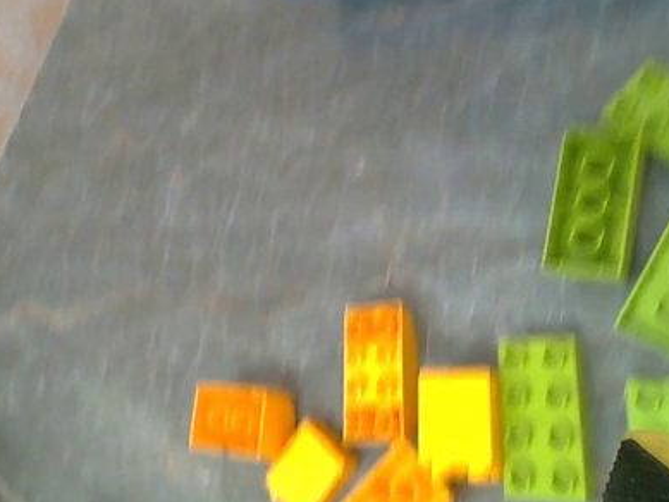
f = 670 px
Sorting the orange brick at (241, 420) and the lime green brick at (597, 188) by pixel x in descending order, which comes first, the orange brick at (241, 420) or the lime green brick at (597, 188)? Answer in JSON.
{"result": "the lime green brick"}

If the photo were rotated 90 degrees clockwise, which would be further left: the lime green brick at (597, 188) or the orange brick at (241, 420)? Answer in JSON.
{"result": "the orange brick"}

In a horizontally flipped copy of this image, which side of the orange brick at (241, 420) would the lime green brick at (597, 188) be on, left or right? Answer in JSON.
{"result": "left"}

